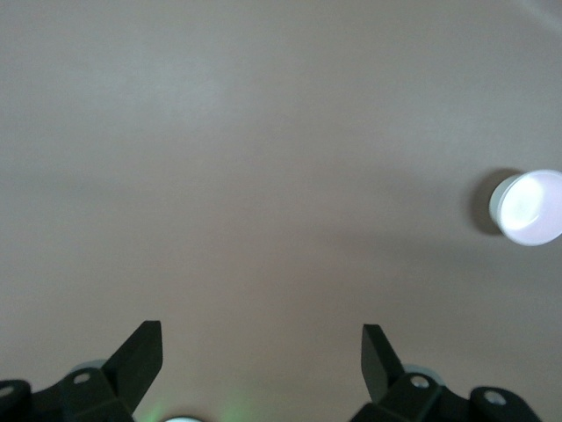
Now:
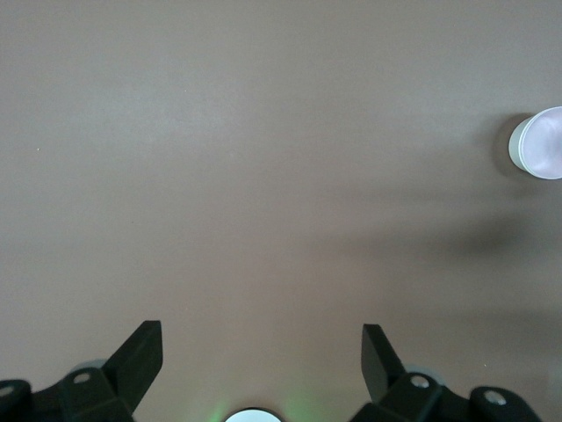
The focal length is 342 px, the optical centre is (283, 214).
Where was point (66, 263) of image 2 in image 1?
[14, 244]
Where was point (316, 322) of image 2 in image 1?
[265, 344]
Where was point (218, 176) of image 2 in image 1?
[184, 181]
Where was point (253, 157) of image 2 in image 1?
[223, 167]
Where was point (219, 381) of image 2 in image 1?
[159, 386]
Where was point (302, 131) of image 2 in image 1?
[279, 148]
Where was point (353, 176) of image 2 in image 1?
[326, 204]
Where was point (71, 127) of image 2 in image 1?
[34, 103]
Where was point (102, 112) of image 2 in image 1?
[69, 94]
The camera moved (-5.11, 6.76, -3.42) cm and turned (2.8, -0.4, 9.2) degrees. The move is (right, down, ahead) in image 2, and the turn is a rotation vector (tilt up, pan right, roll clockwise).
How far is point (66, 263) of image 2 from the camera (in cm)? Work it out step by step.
Same point in image 1: (14, 244)
Lens distortion: small
Corrected for the turn = (14, 244) rotated by (-2.8, 0.4, -9.2) degrees = (25, 303)
Shift in x = 25 - 66 = -41 px
Pixels from centre = 25 - 283 = -258 px
Depth = (focal length * move right - pixels from centre * move ahead) / shift = (342 * (-5.11) - (-258) * (-3.42)) / (-41) = (-1747.62 - 882.36) / (-41) = -2629.98 / (-41) = 64.1 cm
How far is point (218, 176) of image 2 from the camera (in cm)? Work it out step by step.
Same point in image 1: (184, 181)
Lens distortion: small
Corrected for the turn = (184, 181) rotated by (-2.8, 0.4, -9.2) degrees = (184, 214)
Shift in y = 214 - 176 = 38 px
Pixels from centre = 214 - 214 = 0 px
Depth = (focal length * move down - pixels from centre * move ahead) / shift = (342 * 6.76 - 0 * (-3.42)) / 38 = (2311.92 - 0) / 38 = 2311.92 / 38 = 60.8 cm
